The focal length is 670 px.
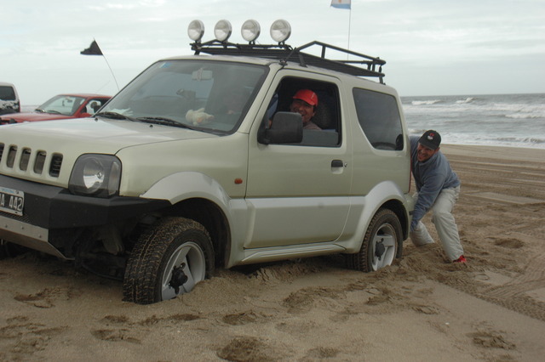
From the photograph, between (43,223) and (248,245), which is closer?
(43,223)

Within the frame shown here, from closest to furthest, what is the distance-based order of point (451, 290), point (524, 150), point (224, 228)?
point (224, 228) → point (451, 290) → point (524, 150)

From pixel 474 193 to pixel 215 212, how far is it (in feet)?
28.1

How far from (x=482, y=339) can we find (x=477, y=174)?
11.4m

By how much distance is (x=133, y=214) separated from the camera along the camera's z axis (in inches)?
152

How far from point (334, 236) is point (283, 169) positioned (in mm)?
945

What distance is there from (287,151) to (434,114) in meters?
50.4

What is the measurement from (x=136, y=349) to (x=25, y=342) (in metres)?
0.58

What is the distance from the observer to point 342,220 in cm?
552

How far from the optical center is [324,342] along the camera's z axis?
12.8 ft

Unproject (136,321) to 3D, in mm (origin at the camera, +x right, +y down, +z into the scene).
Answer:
(-784, 814, 3877)

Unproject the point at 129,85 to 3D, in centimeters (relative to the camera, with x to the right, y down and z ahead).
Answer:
(-117, -79, 550)

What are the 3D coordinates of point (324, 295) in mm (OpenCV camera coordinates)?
(380, 845, 4953)

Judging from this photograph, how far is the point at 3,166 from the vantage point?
429 centimetres

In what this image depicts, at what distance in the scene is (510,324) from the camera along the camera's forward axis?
472 centimetres

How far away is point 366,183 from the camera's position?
18.9 ft

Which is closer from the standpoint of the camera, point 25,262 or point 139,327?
point 139,327

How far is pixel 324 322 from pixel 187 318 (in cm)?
88

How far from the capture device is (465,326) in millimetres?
4535

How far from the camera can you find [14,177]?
4.20m

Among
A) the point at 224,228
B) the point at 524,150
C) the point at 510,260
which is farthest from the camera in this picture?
the point at 524,150

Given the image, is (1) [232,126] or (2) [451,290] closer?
(1) [232,126]

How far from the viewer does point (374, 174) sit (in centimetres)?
582
